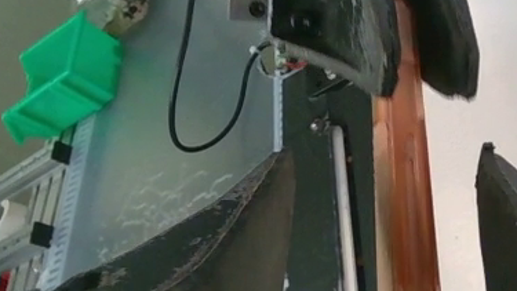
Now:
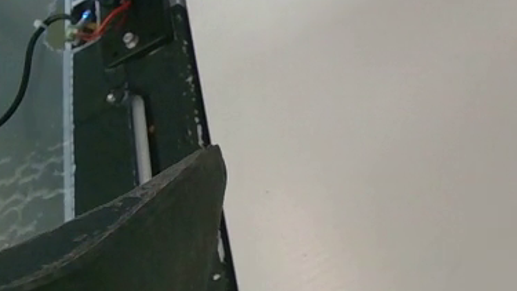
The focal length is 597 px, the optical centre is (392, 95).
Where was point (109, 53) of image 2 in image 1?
[313, 82]
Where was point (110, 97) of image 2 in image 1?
[314, 126]
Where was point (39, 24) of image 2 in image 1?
[254, 49]
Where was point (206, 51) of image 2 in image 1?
hidden
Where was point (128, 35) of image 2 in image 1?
[327, 67]
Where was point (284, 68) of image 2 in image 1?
[475, 109]
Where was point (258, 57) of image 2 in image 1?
hidden
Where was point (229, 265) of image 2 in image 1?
out of view
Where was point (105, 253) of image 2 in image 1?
on the gripper
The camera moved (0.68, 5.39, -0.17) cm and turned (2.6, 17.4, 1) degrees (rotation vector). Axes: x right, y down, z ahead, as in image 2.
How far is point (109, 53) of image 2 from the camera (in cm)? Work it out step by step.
In image 1: (313, 82)
Lens distortion: small
With the camera's turn undone = (313, 82) rotated by (-2.6, -17.4, -1) degrees = (114, 113)
Disparity in y = 113 - 53 = 60 px
Pixels from centre = 113 - 95 = 18 px
Depth = (focal length * move down - pixels from centre * move ahead) / disparity = (597 * 5.39 - 18 * (-0.17)) / 60 = (3217.83 - (-3.06)) / 60 = 3220.89 / 60 = 53.7 cm
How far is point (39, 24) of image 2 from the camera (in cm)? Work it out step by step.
In image 1: (254, 49)
Lens distortion: small
With the camera's turn undone = (254, 49) rotated by (-2.6, -17.4, -1) degrees = (41, 77)
Disparity in y = 77 - 24 = 53 px
Pixels from centre = 77 - 95 = -18 px
Depth = (focal length * move down - pixels from centre * move ahead) / disparity = (597 * 5.39 - (-18) * (-0.17)) / 53 = (3217.83 - 3.06) / 53 = 3214.77 / 53 = 60.7 cm
